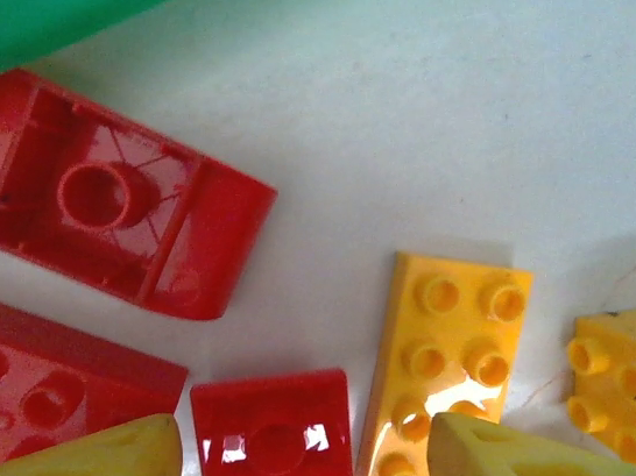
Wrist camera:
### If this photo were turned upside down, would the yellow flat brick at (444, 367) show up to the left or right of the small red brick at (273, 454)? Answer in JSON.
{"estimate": "left"}

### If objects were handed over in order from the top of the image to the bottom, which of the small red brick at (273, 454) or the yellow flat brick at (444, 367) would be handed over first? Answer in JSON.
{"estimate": "the yellow flat brick"}

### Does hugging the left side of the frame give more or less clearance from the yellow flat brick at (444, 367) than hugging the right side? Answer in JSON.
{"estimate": "more"}

